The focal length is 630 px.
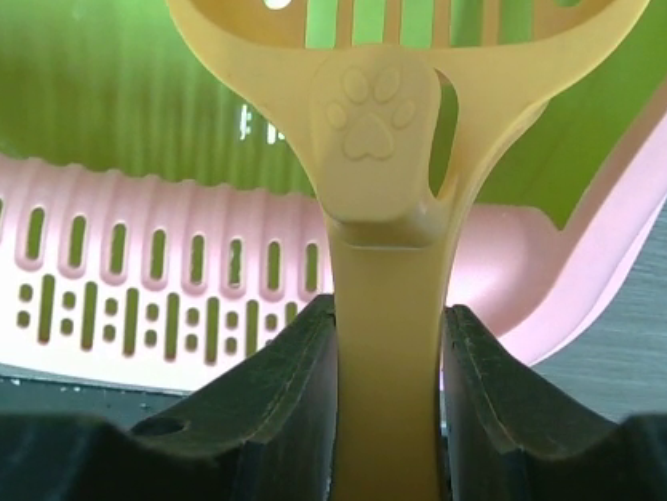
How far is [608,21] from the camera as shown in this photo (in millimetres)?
104

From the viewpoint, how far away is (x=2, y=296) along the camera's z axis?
201mm

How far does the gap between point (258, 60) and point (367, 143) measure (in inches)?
1.32

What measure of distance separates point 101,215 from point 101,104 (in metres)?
0.08

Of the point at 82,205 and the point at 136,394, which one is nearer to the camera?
the point at 82,205

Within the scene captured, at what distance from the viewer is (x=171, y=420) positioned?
3.14 inches

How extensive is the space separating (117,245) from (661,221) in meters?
0.24

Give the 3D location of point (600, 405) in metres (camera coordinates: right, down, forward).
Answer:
(0.157, 0.091, 0.355)

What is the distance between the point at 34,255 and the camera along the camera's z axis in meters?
0.20

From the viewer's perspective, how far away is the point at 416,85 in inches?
3.61

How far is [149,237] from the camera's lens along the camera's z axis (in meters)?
0.20

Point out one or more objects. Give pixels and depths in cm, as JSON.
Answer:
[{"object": "green floor", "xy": [32, 13], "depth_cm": 24.4}]

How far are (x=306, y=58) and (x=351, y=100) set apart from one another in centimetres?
2.0

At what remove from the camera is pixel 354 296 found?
0.345 feet

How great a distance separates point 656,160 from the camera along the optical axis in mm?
148

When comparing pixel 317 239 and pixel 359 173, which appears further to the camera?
pixel 317 239

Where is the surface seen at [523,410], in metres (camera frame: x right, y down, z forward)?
(0.025, 0.021, 0.079)

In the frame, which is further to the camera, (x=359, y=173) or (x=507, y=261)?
(x=507, y=261)
